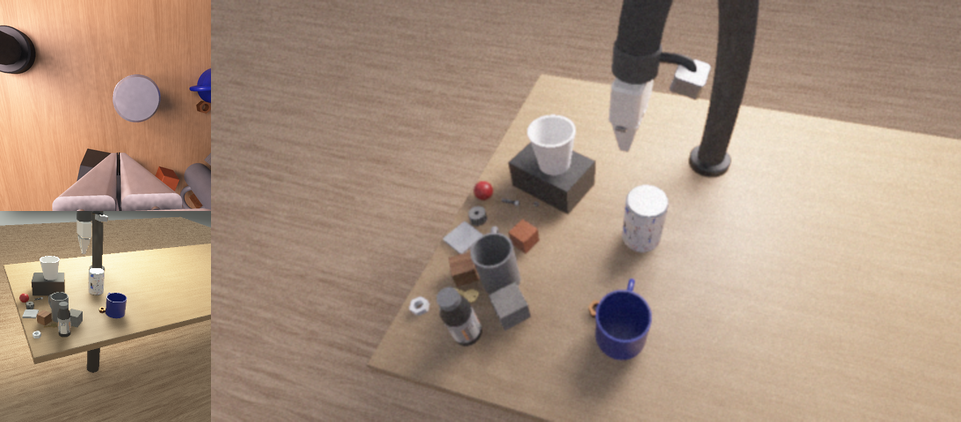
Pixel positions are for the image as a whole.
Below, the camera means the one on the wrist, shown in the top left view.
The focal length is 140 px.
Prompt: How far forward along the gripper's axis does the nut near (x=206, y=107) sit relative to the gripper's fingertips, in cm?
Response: 18.1 cm.

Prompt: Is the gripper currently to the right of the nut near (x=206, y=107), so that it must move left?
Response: No.

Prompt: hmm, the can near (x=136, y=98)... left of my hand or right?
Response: Right.

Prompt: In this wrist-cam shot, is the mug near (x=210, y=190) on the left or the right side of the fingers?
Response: Right.

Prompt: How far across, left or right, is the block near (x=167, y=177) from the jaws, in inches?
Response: 4.3 in to the right.

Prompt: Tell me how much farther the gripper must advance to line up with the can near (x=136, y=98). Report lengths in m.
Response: 0.073 m.

